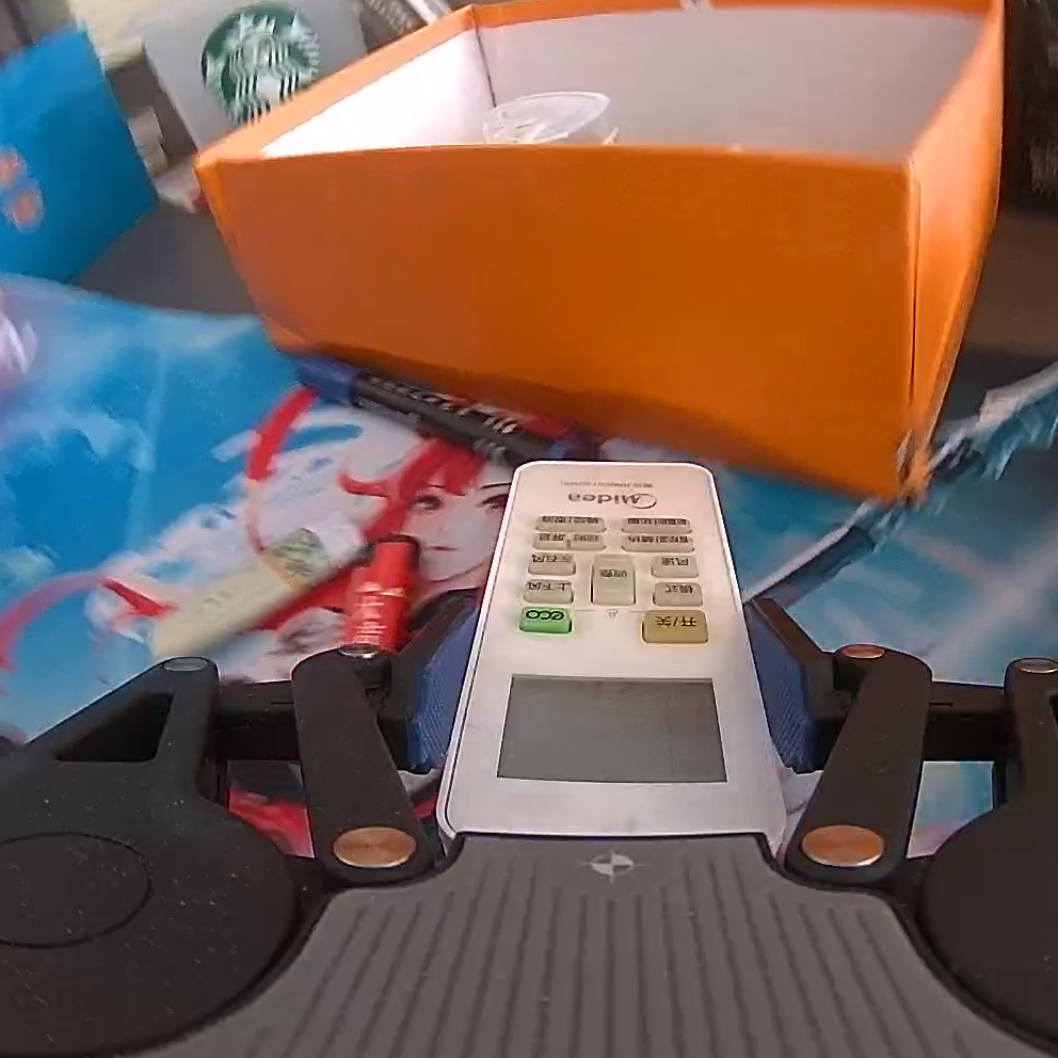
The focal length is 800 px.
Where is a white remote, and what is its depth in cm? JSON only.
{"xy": [610, 636], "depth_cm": 11.3}
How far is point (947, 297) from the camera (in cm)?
21.3
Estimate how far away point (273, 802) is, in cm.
18.7
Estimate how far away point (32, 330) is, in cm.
44.2
